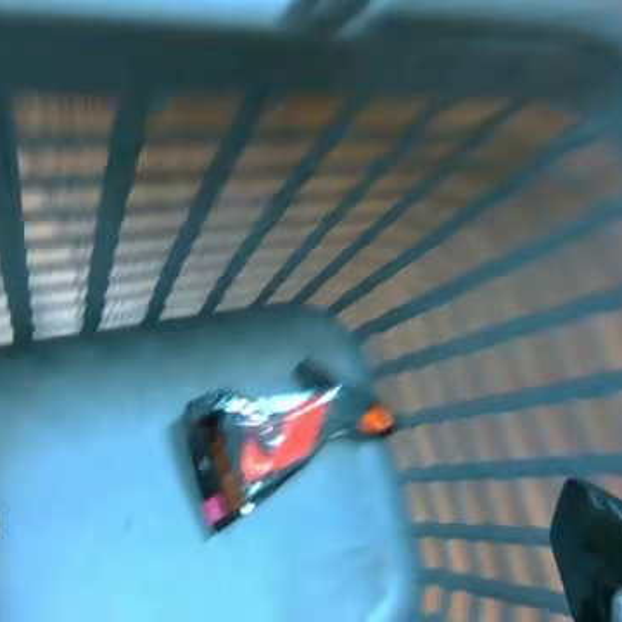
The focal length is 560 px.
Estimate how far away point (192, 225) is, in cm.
23.8
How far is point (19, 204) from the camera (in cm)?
18.5
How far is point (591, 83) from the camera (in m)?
0.203
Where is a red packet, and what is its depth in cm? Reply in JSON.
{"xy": [272, 444], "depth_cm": 35.4}
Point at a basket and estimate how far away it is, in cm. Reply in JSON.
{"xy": [533, 260], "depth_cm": 27.0}
